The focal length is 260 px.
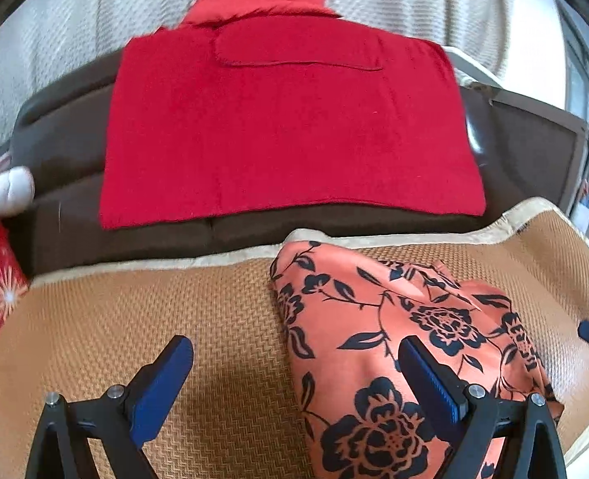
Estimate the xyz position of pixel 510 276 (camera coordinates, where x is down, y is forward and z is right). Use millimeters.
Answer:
(56, 343, 406)

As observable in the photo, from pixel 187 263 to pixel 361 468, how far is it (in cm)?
37.1

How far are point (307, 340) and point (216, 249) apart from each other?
0.307 metres

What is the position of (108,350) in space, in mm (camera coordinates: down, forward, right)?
(125, 219, -222)

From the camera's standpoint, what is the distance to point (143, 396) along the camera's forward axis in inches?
2.35

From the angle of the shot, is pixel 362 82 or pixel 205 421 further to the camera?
pixel 362 82

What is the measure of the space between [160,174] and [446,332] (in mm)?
486

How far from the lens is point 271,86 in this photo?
45.1 centimetres

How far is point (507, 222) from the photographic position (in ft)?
1.551

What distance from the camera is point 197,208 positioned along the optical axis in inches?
16.71

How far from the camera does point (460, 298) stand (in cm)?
22.6

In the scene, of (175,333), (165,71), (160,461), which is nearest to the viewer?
(160,461)

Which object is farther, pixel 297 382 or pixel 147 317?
pixel 147 317

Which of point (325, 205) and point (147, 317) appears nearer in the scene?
point (147, 317)

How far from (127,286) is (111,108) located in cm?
39.1

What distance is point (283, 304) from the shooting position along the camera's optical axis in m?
0.237

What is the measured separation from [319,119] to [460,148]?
1.247 ft

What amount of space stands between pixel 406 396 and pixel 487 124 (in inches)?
36.92

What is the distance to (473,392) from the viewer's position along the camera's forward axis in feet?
0.188

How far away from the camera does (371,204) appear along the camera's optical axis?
47.3cm

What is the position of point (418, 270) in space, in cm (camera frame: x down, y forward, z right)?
(3.3, 27.2, 14.6)

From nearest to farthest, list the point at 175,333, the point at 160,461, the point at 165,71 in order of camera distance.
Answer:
the point at 160,461 < the point at 175,333 < the point at 165,71

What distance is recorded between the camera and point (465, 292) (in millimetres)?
246
